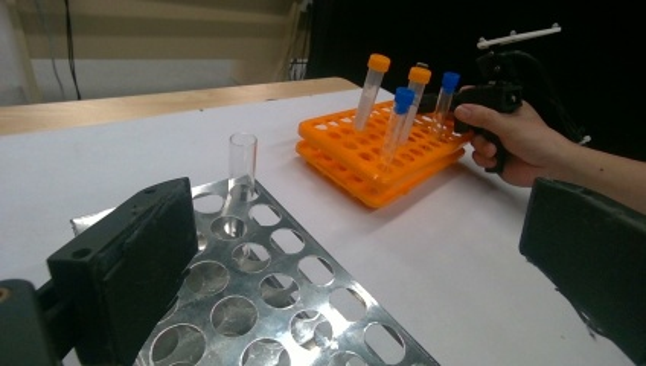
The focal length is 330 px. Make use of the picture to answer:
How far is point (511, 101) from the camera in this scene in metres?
0.380

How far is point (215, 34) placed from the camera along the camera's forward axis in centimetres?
158.3

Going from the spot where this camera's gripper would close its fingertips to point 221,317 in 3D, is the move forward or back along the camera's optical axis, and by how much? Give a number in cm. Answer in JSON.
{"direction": "forward", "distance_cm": 2.5}

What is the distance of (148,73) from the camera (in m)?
1.941

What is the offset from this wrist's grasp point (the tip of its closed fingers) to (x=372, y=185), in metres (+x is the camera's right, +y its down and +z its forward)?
(0.037, 0.000, 0.202)

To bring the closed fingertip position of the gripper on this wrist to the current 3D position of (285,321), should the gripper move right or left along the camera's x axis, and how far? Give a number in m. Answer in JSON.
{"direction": "left", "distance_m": 0.026}

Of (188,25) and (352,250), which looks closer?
(352,250)

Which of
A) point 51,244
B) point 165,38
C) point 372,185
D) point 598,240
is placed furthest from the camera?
point 165,38

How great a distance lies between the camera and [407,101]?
0.278 m

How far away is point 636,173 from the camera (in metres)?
0.345

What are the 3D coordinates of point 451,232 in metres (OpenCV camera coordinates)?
(0.135, 0.052, 0.347)

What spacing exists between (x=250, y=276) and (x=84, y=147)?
0.871 feet

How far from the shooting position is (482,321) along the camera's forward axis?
0.262 metres

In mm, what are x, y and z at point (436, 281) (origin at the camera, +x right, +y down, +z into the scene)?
(98, 85, 285)

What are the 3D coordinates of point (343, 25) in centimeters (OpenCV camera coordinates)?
(9.4, -70.7, 147.6)

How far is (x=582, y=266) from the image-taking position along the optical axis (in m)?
0.074

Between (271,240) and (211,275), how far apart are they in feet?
0.126

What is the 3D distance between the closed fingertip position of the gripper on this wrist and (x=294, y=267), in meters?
0.074

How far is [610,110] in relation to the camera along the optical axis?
0.833 meters

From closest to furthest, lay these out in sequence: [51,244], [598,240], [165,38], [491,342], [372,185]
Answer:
1. [598,240]
2. [51,244]
3. [491,342]
4. [372,185]
5. [165,38]

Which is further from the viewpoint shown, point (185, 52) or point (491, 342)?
point (185, 52)

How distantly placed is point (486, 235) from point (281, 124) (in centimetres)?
28.8

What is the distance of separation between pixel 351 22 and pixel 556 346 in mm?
1440

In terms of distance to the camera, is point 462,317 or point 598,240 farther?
point 462,317

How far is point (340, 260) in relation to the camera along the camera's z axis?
10.97 inches

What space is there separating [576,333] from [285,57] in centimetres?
186.8

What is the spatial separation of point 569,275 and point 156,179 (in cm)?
31.2
